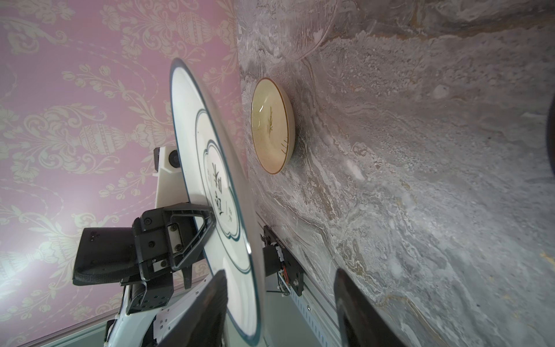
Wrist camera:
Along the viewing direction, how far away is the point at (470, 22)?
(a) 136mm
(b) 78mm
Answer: a
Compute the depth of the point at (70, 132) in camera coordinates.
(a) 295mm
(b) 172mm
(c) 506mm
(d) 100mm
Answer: c
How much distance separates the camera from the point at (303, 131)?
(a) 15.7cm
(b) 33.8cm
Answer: b
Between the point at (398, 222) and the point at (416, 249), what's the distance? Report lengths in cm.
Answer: 2.7cm
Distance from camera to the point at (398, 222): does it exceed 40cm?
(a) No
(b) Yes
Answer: a
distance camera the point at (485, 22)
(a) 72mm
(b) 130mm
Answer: b
